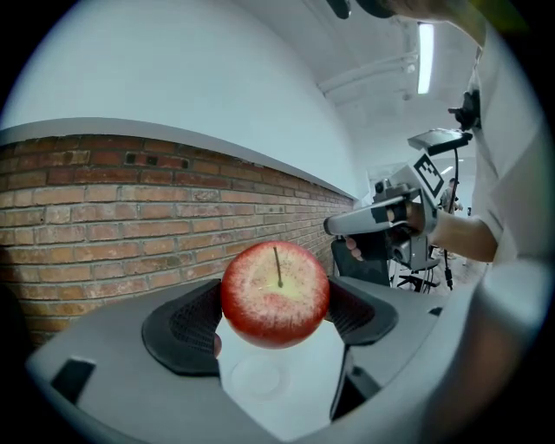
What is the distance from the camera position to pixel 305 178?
2.917ft

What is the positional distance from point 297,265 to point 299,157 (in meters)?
0.75

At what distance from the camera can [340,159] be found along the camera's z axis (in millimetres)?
1432

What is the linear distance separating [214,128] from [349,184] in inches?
74.02

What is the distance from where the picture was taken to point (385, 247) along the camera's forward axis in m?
0.15

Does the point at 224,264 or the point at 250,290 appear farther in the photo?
the point at 224,264

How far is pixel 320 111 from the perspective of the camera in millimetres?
1082

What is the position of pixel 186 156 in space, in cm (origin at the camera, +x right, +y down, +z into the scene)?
(-32.4, -22.7, 39.3)

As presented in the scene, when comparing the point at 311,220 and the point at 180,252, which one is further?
the point at 311,220

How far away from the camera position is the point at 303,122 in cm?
77.2

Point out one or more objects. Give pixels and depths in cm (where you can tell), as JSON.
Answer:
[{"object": "small white plate", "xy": [257, 378]}, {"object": "apple", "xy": [277, 292], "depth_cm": 6.3}]

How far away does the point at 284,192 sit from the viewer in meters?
0.80

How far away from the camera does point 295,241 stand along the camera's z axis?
877mm

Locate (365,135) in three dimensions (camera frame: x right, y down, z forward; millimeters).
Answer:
(2043, -1914, 2351)

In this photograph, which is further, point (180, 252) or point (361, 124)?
point (361, 124)

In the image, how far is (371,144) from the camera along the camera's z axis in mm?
2324

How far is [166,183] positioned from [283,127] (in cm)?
59.3

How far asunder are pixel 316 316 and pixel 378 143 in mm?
3569
